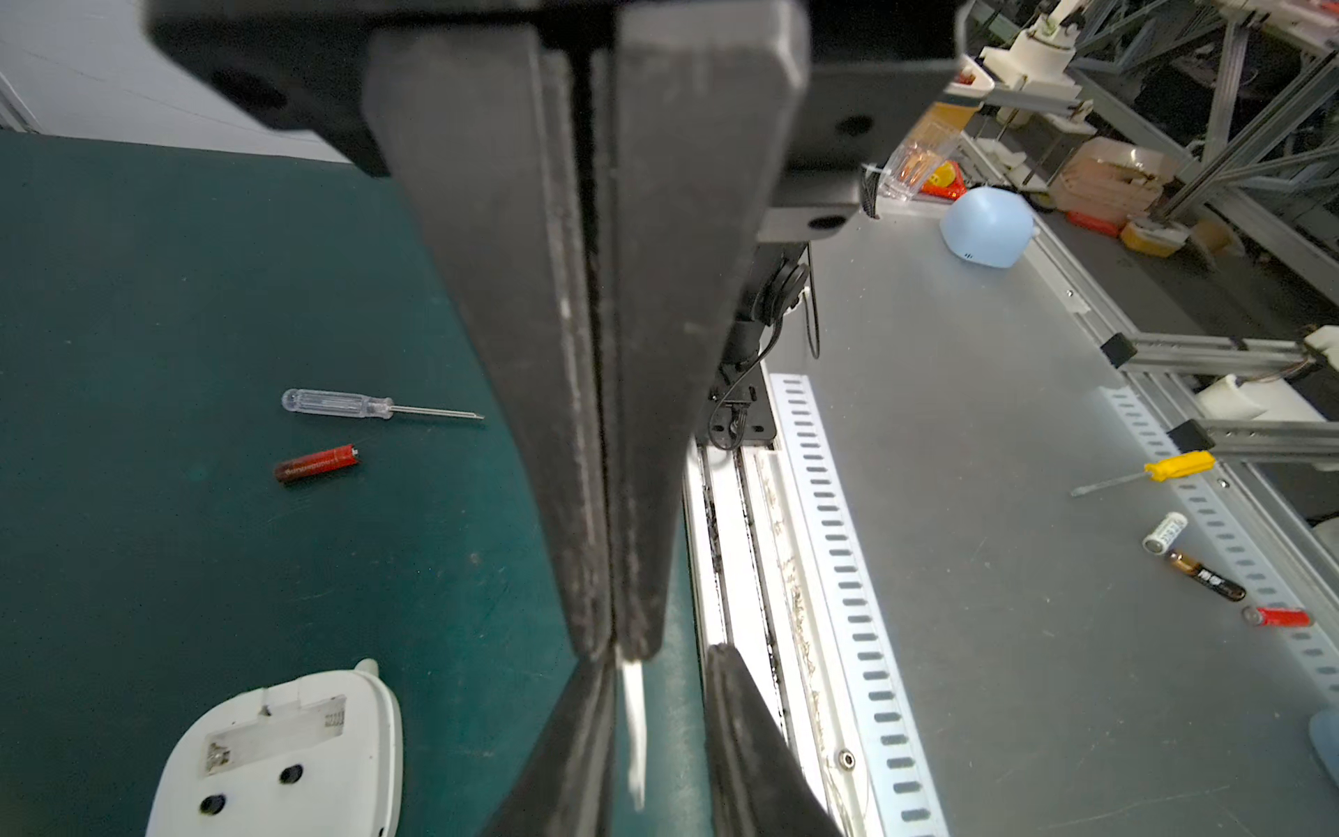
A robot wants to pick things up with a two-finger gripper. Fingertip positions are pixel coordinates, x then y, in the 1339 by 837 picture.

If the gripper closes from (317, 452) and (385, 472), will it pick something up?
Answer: No

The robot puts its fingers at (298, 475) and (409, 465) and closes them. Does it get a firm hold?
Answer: No

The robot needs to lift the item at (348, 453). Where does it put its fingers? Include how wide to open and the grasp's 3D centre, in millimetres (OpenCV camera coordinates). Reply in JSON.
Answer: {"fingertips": [[320, 446], [321, 488]], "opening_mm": 33, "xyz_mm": [-241, 39, 328]}

